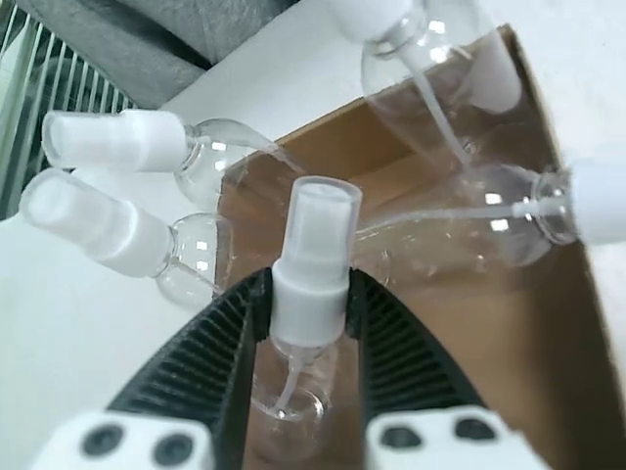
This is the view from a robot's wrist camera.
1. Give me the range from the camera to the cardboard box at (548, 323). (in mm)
176 mm
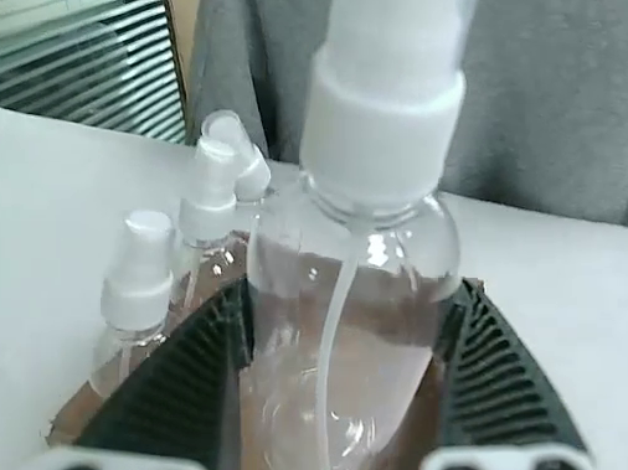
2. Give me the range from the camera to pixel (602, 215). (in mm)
460 mm
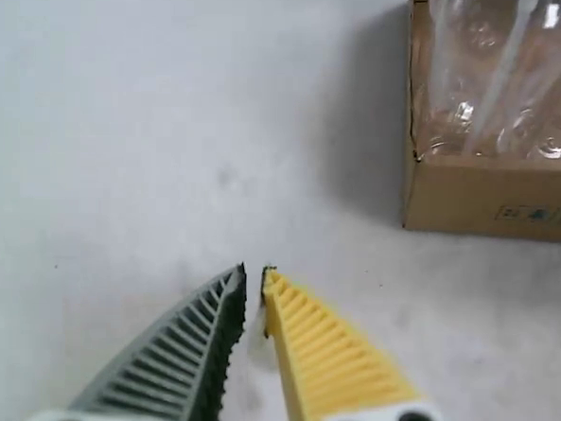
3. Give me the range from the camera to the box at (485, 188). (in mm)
145 mm
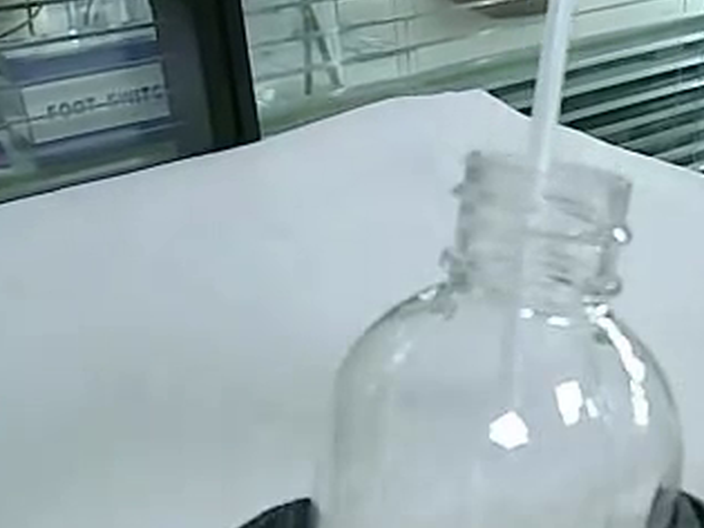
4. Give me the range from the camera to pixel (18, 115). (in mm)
766 mm
